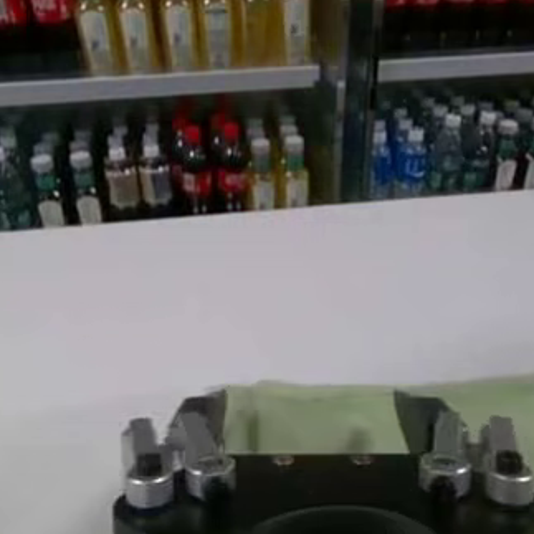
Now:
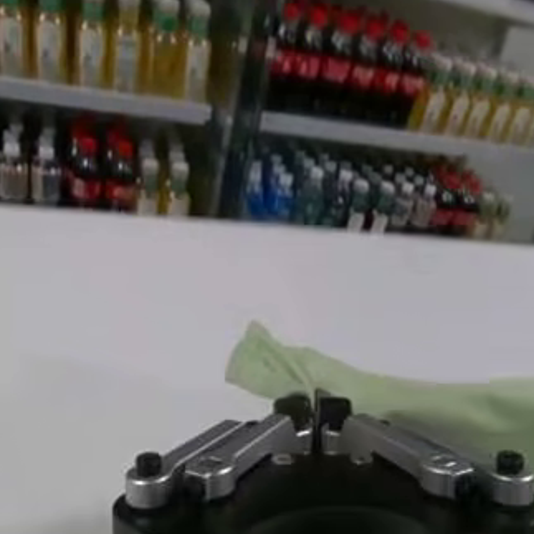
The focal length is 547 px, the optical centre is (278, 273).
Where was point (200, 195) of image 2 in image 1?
[320, 169]
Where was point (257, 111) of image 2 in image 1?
[372, 61]
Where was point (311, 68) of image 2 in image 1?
out of view
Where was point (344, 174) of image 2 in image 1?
[486, 116]
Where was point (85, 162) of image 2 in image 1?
[192, 154]
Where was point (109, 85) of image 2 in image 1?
[205, 63]
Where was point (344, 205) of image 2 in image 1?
[490, 154]
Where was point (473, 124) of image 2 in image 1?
out of view
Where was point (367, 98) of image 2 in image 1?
[506, 16]
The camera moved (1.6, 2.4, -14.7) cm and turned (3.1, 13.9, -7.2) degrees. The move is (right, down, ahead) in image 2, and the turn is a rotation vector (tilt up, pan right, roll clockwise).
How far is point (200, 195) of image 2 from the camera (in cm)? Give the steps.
In image 1: (320, 169)
Lens distortion: small
Corrected for the turn = (320, 169) rotated by (-3.1, -13.9, 7.2) degrees = (198, 196)
Disparity in x = 198 - 200 = -2 px, too small to triangulate
Estimated depth ≈ 129.0 cm
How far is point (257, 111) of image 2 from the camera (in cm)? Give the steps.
In image 1: (372, 61)
Lens distortion: small
Corrected for the turn = (372, 61) rotated by (-3.1, -13.9, 7.2) degrees = (261, 102)
Disparity in y = 102 - 111 = -9 px, too small to triangulate
Estimated depth ≈ 114.8 cm
